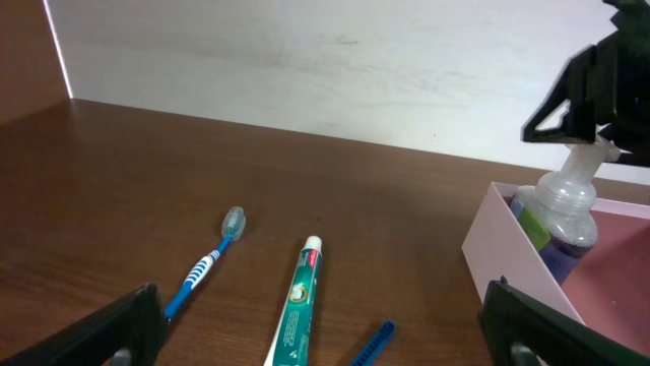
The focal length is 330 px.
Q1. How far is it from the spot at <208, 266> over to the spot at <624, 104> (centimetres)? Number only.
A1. 33.6

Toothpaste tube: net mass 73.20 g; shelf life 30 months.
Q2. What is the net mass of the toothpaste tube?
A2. 73.20 g

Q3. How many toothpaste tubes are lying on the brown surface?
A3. There is one toothpaste tube.

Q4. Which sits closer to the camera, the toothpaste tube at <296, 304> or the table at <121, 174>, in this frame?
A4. toothpaste tube

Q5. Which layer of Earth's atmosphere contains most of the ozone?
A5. The stratosphere

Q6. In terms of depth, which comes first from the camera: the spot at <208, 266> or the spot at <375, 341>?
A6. spot at <375, 341>

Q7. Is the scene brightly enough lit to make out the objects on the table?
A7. Yes, the lighting is good enough to see the objects clearly.

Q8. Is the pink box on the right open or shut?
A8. Open

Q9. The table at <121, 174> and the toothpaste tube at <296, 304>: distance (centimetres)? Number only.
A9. 31.8

